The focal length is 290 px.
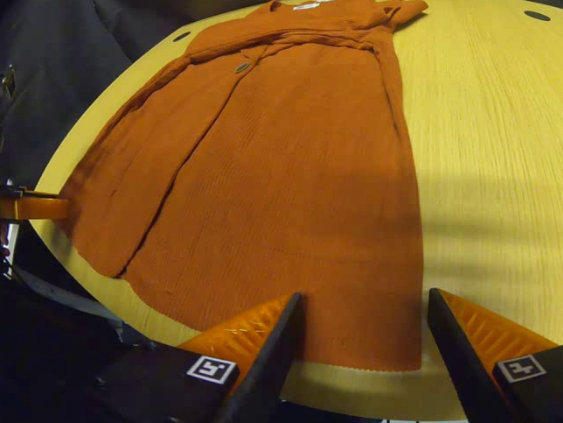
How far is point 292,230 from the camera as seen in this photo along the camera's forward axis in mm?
180

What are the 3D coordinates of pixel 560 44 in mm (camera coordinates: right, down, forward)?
(383, -279, 174)

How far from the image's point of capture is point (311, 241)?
172mm

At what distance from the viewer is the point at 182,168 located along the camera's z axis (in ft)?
0.82

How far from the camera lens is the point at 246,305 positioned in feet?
0.55

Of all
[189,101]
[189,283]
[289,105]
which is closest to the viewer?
[189,283]

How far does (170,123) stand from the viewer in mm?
307

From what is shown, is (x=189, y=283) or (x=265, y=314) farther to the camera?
(x=189, y=283)

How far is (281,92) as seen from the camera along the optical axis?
26.6 cm

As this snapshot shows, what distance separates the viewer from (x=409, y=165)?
0.17 m

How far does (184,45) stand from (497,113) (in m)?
0.67

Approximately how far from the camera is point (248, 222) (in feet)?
0.64

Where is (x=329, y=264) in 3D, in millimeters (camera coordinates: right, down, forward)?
(27, 36, 161)

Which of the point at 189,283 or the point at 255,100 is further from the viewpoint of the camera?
the point at 255,100

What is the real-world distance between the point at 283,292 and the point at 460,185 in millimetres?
138

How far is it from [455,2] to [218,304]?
0.63 m

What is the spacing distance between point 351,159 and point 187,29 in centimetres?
80.8

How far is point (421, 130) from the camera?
0.620 feet

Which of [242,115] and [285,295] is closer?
[285,295]

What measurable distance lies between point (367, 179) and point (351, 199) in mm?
20

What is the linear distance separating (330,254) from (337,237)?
1.3 centimetres

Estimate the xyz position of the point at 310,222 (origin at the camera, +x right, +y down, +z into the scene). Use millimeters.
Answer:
(18, 8, 179)

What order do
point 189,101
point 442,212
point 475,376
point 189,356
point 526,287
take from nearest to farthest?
point 475,376 → point 189,356 → point 526,287 → point 442,212 → point 189,101
